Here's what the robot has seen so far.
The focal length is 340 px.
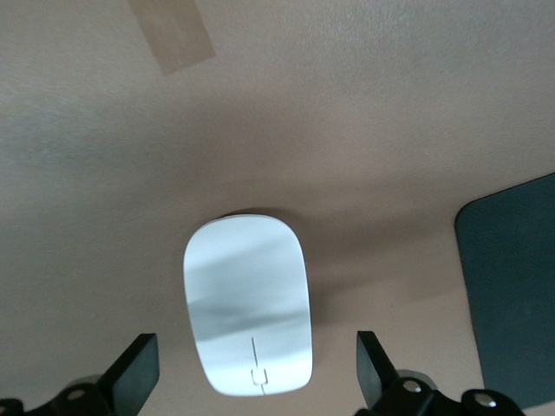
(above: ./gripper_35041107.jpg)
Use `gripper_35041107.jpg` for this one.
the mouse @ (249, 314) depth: 17.1 centimetres
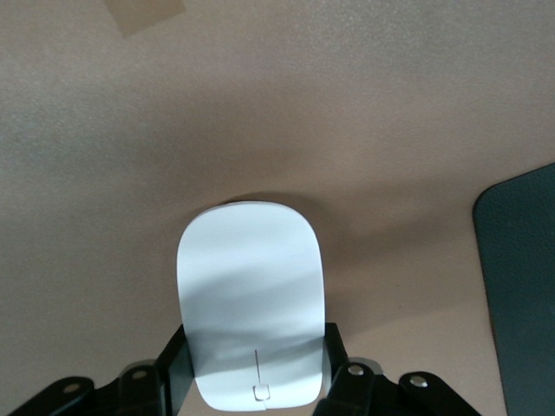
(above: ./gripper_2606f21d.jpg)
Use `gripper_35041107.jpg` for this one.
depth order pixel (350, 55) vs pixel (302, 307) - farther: pixel (302, 307)
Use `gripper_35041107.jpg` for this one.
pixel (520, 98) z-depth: 15.2 centimetres
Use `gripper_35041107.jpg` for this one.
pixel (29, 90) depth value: 14.2 centimetres
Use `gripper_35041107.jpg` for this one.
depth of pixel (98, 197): 16.1 centimetres
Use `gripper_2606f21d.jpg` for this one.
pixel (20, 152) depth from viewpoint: 12.9 centimetres
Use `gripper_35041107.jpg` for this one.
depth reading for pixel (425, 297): 18.9 centimetres
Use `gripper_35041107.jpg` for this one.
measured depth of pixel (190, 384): 20.6 centimetres
